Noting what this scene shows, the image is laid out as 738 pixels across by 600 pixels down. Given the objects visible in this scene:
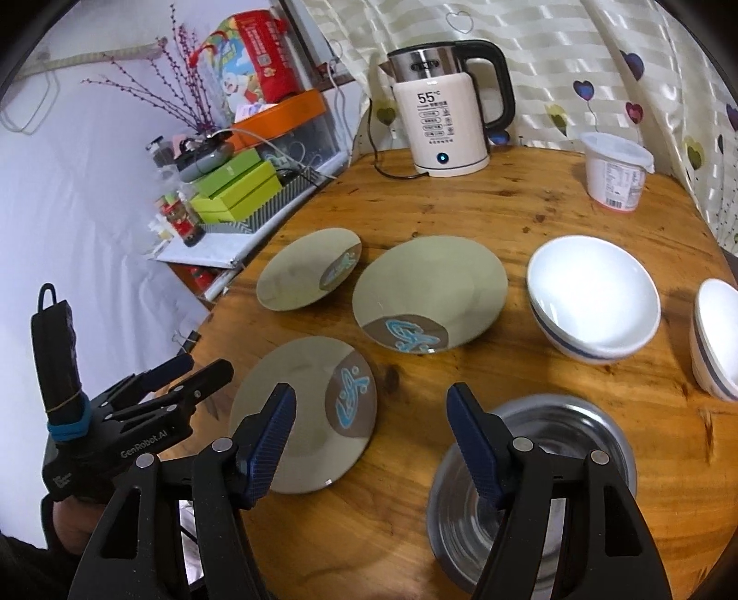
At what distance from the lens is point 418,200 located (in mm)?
407

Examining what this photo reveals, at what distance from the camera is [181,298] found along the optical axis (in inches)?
40.88

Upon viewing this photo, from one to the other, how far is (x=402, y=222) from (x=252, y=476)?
36.8cm

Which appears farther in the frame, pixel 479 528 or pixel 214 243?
pixel 214 243

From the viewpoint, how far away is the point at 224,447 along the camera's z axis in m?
0.071

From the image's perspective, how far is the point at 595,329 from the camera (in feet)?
0.601

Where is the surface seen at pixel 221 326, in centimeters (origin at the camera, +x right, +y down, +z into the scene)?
(-21.3, 1.8, 37.2)

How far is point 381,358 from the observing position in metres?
0.253

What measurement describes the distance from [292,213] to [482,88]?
48.5 centimetres

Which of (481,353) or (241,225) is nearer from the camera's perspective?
(481,353)

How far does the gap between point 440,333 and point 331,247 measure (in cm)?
20.9

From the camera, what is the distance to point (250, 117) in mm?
533

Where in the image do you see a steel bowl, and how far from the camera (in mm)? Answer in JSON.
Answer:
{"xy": [467, 523], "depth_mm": 129}

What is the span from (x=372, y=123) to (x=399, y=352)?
2.017ft

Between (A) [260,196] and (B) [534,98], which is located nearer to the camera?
(B) [534,98]

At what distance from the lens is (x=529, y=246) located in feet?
0.909

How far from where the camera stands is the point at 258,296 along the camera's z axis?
1.137 ft

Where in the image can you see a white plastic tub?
(616,171)

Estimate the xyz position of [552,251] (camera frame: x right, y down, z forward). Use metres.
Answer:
(0.146, -0.049, 0.187)

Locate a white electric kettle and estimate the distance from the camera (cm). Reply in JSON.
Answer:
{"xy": [443, 116], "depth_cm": 35.2}
